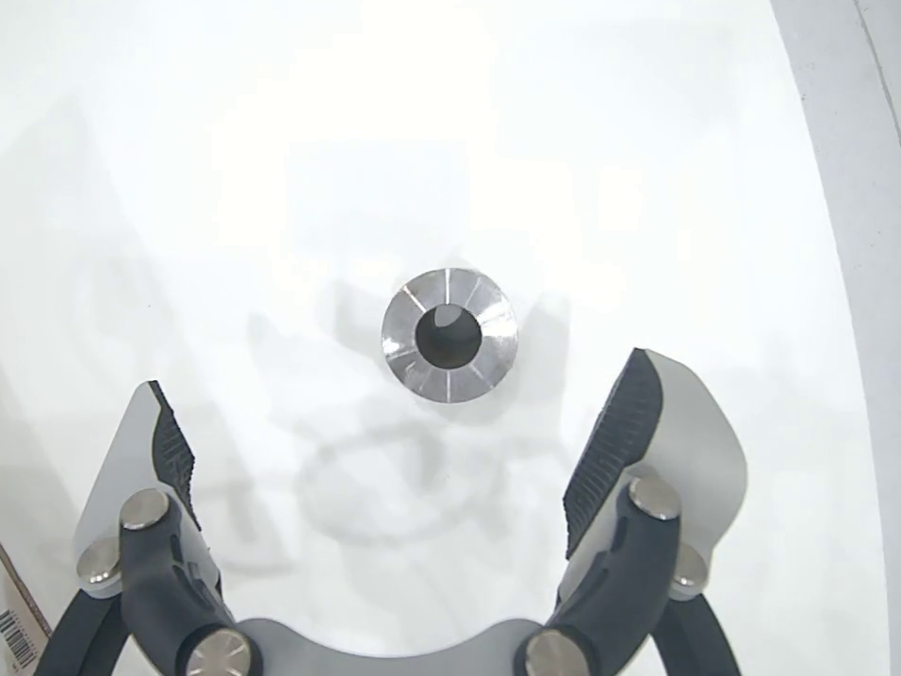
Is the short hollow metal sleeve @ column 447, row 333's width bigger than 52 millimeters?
No
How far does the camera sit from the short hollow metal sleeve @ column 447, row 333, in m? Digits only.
0.128
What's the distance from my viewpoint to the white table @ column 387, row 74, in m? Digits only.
0.160
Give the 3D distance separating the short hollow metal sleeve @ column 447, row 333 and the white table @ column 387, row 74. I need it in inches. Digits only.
3.9
